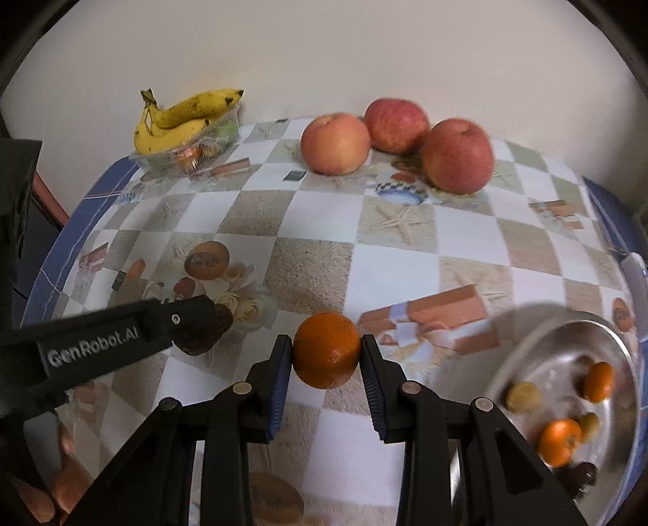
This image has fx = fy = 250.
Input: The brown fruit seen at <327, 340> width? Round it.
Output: 3 cm
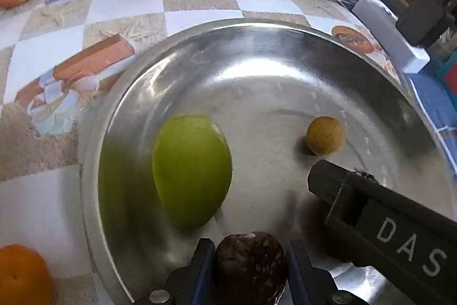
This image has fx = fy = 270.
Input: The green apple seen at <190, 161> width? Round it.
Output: 4 cm
